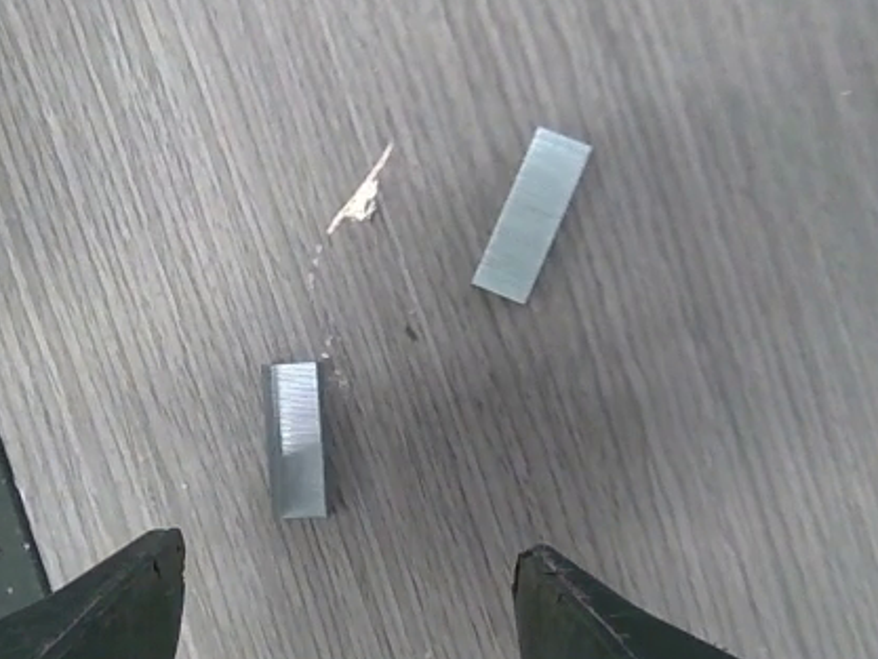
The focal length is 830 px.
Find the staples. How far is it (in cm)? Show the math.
Pixel: (295, 438)
Endpoints: (290, 363), (301, 518)
Apparent size = √((301 - 290)² + (518 - 363)²) = 155 px
Physical size ≈ 3.6 cm
Depth = focal length · physical size / apparent size = 830 · 3.6 / 155 = 19.3 cm
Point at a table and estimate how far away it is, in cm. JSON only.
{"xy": [737, 78], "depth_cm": 17.3}
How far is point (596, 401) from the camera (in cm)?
18.2
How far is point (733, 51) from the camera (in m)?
0.17
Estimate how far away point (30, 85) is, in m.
0.19
